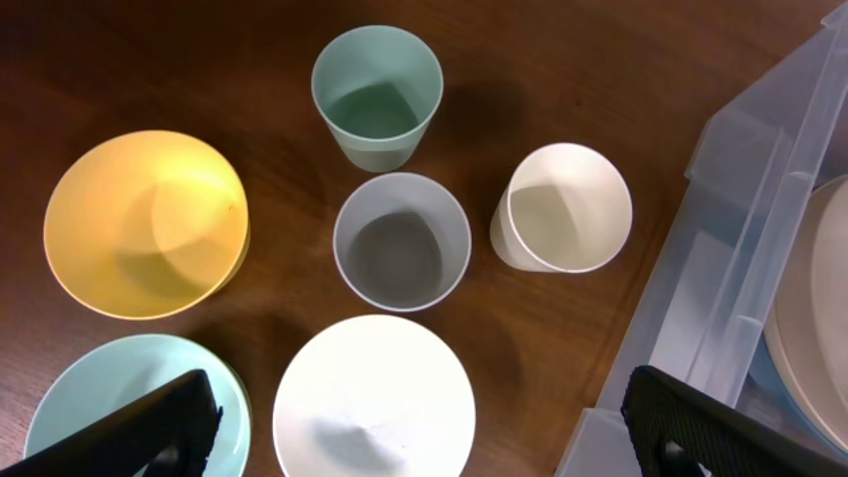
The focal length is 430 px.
Tool tip moves 0.1 meters along its heading. Still short of the yellow bowl seen at (147, 224) afterwards? Yes or no?
yes
Gripper-frame vertical error to the mint-green cup seen at (378, 90) in m? Digits only. Use signs: + is up.
0.032
In the wrist camera image, what side-to-side and up-down translation aligns the tool tip with the round white bowl seen at (374, 399) in m? Digits only. Use signs: + is left and up.
[0.035, -0.156]
How far is the mint-green cup seen at (378, 90) laterally from where the fingertips are in m? Digits only. Positive means left.
0.034
How far ahead, along the approach direction, is the tilted cream cup seen at (563, 210) from the gripper fingers in m? Digits only.
0.223
Compute the distance along the gripper's forward axis from the finger tips to the grey cup seen at (400, 241). (in m) Digits only.
0.214
